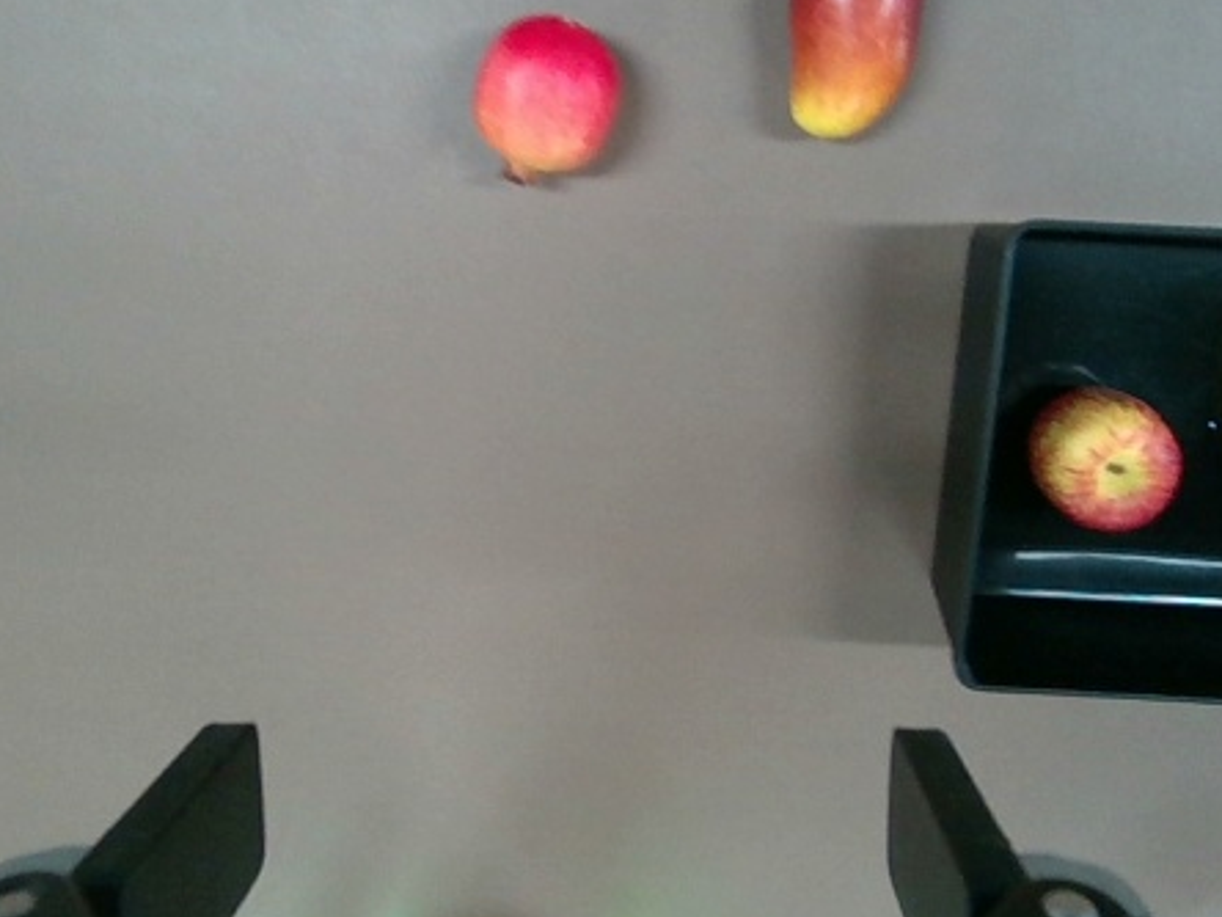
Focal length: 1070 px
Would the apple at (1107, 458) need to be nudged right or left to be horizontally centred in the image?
left

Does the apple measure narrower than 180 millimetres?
yes

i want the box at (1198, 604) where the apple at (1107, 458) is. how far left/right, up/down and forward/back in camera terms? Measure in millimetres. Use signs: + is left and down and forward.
(93, -94, -86)

